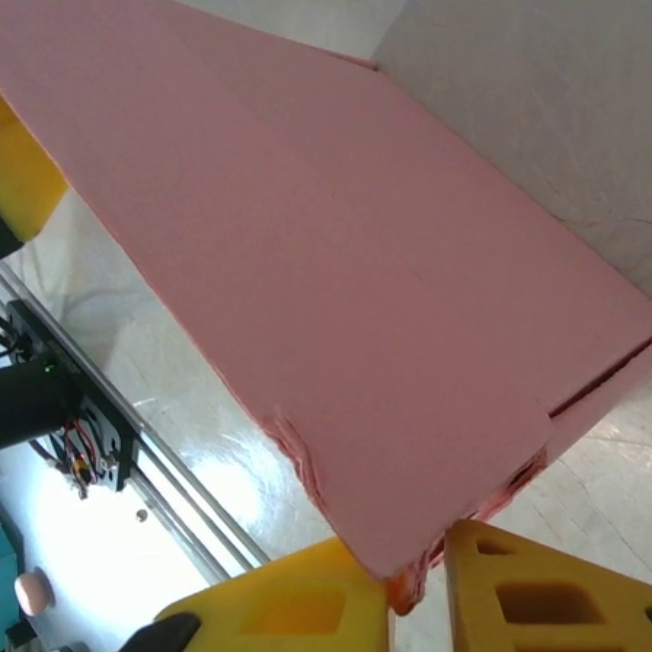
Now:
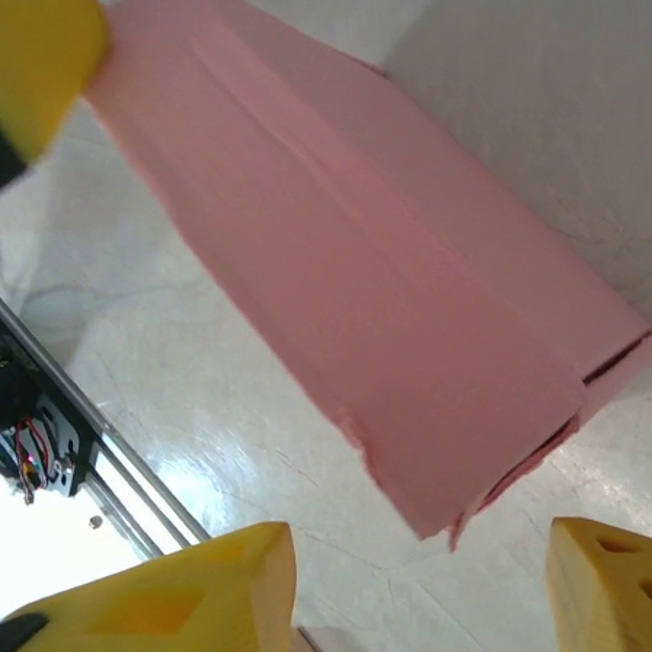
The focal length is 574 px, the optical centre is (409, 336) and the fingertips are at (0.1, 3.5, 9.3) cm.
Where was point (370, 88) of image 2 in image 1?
[353, 85]
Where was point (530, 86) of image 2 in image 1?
[512, 61]
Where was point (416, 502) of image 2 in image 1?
[363, 531]
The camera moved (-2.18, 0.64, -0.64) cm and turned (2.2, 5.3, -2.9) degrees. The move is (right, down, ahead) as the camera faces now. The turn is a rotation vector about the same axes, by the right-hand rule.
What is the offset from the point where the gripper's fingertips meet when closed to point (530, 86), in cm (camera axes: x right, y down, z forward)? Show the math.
In image 1: (512, 61)
Lens distortion: small
Without the rotation = (512, 61) rotated by (-2.2, -5.3, 2.9) degrees = (469, 95)
Parallax in x = 469 - 530 = -61 px
Pixels from centre = 469 - 409 = 60 px
Depth = (focal length * move right - pixels from centre * move ahead) / parallax = (574 * (-2.18) - 60 * (-0.64)) / (-61) = (-1251.32 - (-38.4)) / (-61) = -1212.92 / (-61) = 19.9 cm
Right of the camera = (x - centre x) * depth / focal length = (530 - 409) * 19.9 / 574 = 4.2 cm
Down from the camera = (y - centre y) * depth / focal length = (86 - 336) * 19.9 / 574 = -8.7 cm
Offset = (right, down, depth) - fingertips = (4.2, -8.7, 19.9) - (0.1, 3.5, 9.3) = (4.1, -12.2, 10.6) cm
Between the fingers? no
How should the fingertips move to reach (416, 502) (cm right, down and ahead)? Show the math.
In image 1: (363, 531)
Lens distortion: small
Without the rotation = (363, 531) rotated by (-2.2, -5.3, 2.9) degrees = (297, 555)
Parallax in x = 297 - 416 = -119 px
Pixels from centre = 297 - 409 = -112 px
Depth = (focal length * move right - pixels from centre * move ahead) / parallax = (574 * (-2.18) - (-112) * (-0.64)) / (-119) = (-1251.32 - 71.68) / (-119) = -1323 / (-119) = 11.1 cm
Right of the camera = (x - centre x) * depth / focal length = (416 - 409) * 11.1 / 574 = 0.1 cm
Down from the camera = (y - centre y) * depth / focal length = (502 - 336) * 11.1 / 574 = 3.2 cm
Offset = (right, down, depth) - fingertips = (0.1, 3.2, 11.1) - (0.1, 3.5, 9.3) = (0.0, -0.3, 1.8) cm
Between the fingers? no
